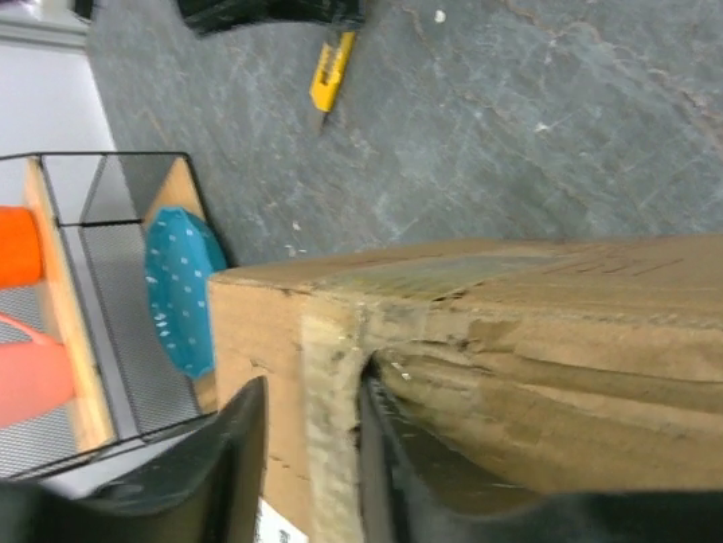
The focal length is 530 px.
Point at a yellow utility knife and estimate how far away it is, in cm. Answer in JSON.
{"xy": [340, 40], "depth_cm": 37.1}
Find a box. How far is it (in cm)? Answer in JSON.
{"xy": [575, 366], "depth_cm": 9.2}
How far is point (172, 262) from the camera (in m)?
0.633
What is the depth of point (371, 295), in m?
0.131
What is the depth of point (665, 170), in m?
0.237
